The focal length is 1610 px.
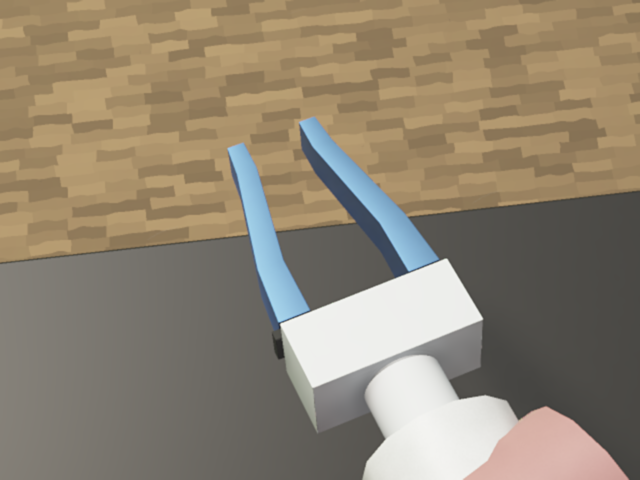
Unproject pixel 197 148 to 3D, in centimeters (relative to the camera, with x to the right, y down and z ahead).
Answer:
(-14.7, -11.0, 193.7)

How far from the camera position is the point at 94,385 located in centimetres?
103.9

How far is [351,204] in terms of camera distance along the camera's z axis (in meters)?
0.863

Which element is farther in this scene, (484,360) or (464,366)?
(484,360)

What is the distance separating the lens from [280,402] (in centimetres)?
103.7

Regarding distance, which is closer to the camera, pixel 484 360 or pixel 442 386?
pixel 442 386

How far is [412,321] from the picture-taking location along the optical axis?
31.10 inches

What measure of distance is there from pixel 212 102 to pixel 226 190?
0.119 meters

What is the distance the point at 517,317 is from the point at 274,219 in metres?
0.863

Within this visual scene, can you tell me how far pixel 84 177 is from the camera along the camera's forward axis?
6.295 ft

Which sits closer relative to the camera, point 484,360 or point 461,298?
point 461,298

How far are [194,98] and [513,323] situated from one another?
3.185ft

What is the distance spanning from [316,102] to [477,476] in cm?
128.1

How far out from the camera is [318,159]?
2.867 ft

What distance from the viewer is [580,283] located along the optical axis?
107.4 centimetres

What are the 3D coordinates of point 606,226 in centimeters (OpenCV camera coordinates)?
(19.4, -0.9, 109.1)

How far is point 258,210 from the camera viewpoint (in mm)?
848

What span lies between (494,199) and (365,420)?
919 mm

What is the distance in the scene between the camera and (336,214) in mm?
1908

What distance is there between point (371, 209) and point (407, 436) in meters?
0.149

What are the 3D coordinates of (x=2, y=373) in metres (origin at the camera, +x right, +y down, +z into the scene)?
(-0.205, 0.086, 1.041)
